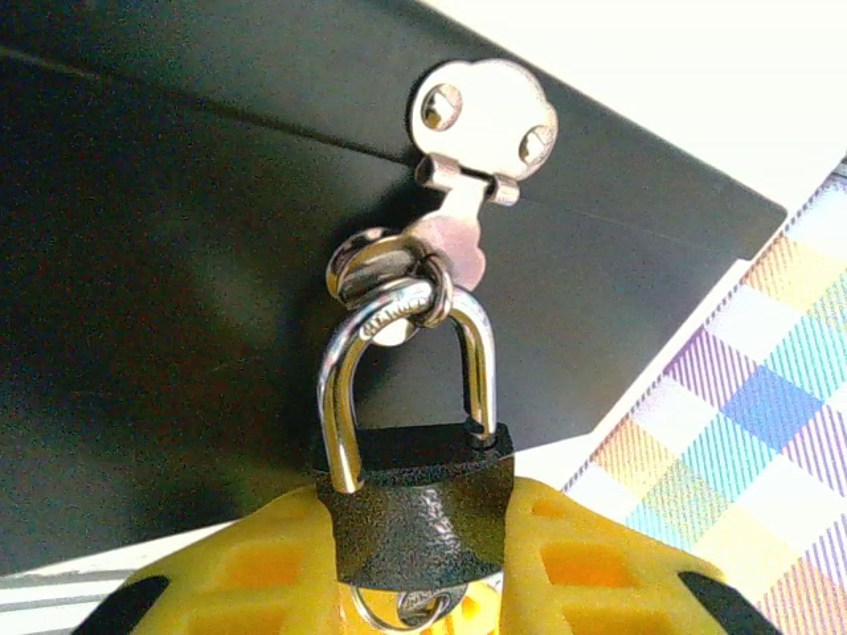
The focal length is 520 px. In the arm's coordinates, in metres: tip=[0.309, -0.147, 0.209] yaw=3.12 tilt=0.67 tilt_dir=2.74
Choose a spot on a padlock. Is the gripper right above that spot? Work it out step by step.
Padlock: pixel (416, 509)
Spot straight below the gripper: (154, 187)
Gap right in the image ~ -0.006 m (measured in the arm's xy plane; from this camera angle, the point appears right of the landing spot)
Gap up in the image ~ 0.021 m (measured in the arm's xy plane; from this camera angle, the point appears below the landing spot)
Image right, in the arm's axes = (cos(yaw), sin(yaw)) = (cos(3.12), sin(3.12)) = (-1.000, 0.022)
Image up, in the arm's axes = (-sin(yaw), cos(yaw)) = (-0.022, -1.000)
Move = gap right * image right + gap up * image up = -0.006 * (-1.000, 0.022) + 0.021 * (-0.022, -1.000) = (0.006, -0.021) m
Goal = tip + move = (0.309, -0.147) + (0.006, -0.021) = (0.315, -0.168) m
Distance to move = sqrt(0.006**2 + (-0.021)**2) = 0.022 m
Lined up (within 0.02 m)? 0.022 >= 0.02, so no
